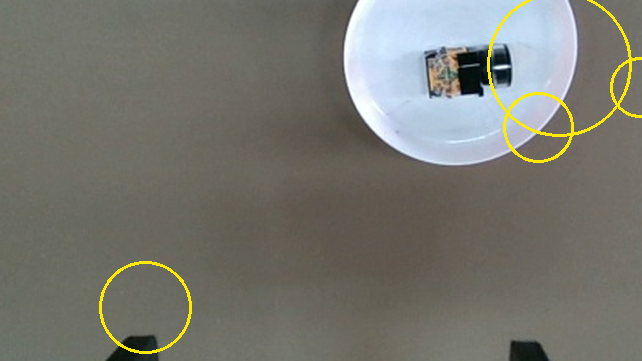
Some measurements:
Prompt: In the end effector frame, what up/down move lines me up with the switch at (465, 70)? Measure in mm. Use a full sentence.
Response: In the eye-in-hand camera, the up/down gap between the gripper's aim and the switch at (465, 70) is 77mm up.

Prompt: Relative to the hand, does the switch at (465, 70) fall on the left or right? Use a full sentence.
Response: The lateral correction needed for the switch at (465, 70) is to the right.

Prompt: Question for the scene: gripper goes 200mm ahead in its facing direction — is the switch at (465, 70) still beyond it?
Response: yes

